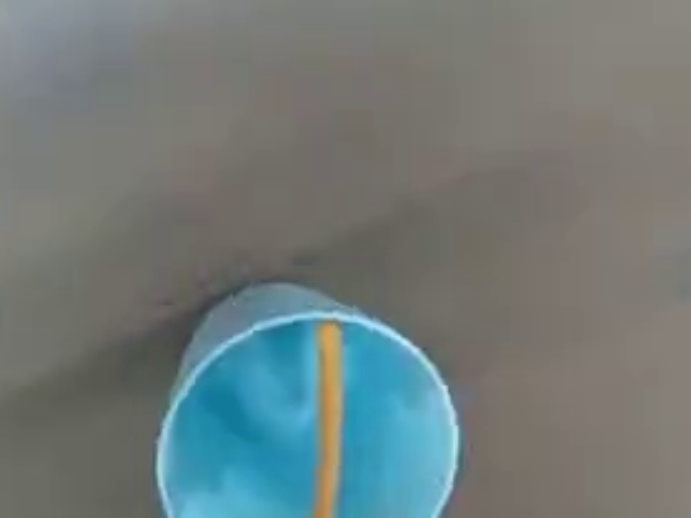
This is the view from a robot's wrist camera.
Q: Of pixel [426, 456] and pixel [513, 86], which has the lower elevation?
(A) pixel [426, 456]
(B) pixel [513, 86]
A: B
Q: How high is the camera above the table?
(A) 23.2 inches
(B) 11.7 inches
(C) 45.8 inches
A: B
